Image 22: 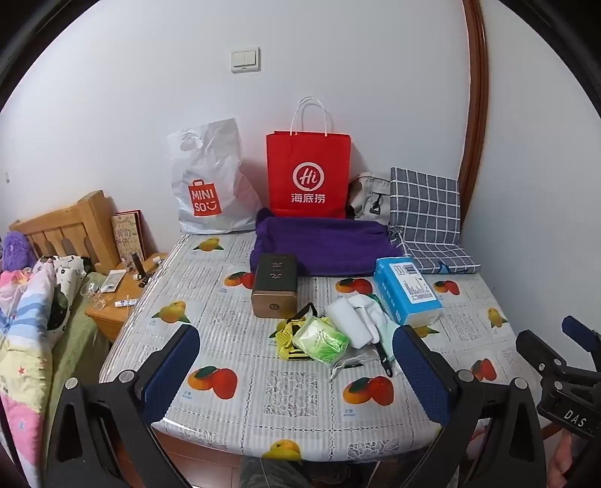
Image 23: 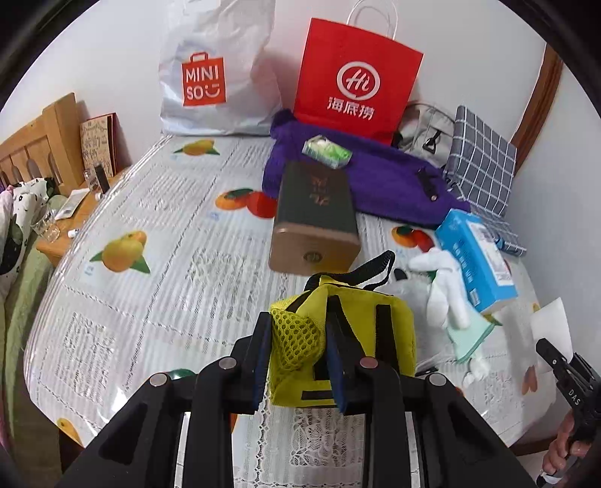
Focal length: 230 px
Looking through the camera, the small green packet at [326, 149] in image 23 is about 14.5 in away.
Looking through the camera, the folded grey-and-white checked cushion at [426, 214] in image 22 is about 23.6 in away.
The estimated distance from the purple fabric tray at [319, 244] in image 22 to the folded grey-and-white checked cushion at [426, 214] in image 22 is 13.4 in.
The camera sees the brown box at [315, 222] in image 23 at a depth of 8.0 in.
